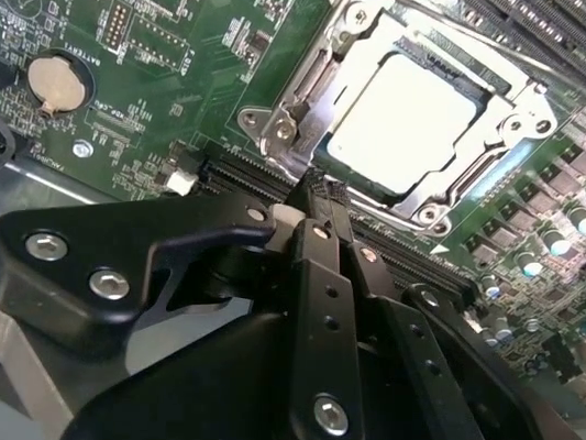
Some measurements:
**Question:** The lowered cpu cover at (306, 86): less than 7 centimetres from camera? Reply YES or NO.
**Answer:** NO

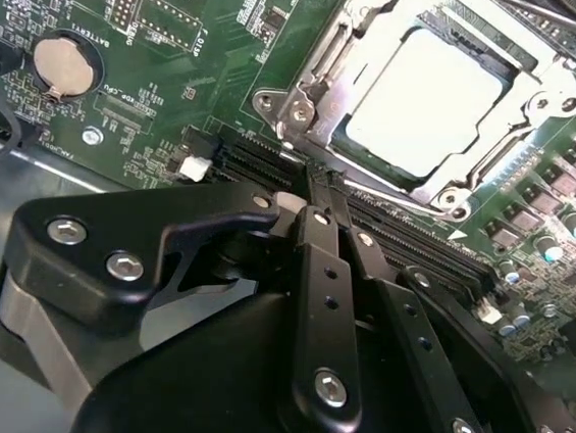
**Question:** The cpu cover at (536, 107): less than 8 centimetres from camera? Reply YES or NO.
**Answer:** NO

